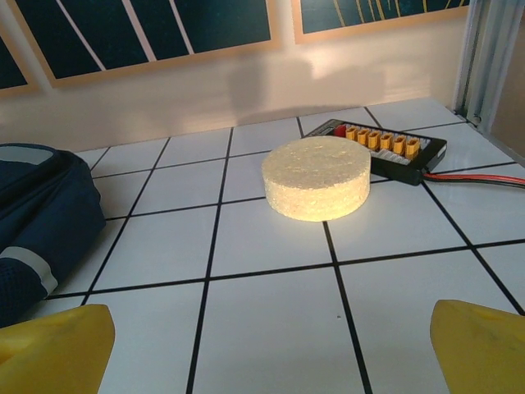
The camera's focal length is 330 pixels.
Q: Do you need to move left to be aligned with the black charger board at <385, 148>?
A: Nope.
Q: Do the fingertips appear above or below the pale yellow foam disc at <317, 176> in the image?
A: Below.
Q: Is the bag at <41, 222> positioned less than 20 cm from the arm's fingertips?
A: Nope.
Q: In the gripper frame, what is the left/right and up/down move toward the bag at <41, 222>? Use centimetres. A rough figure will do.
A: Left by 18 cm, down by 6 cm.
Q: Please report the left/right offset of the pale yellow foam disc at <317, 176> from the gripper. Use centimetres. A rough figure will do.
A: Right by 5 cm.
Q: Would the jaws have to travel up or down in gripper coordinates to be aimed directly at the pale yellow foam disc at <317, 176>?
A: Down.
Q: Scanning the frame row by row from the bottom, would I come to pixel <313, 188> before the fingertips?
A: Nope.
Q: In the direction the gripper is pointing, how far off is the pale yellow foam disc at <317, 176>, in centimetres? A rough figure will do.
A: Approx. 19 cm.
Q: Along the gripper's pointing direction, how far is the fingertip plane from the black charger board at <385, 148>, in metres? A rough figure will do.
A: Approx. 0.26 m.
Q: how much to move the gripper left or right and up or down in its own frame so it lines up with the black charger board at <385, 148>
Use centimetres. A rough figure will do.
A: Right by 13 cm, down by 3 cm.
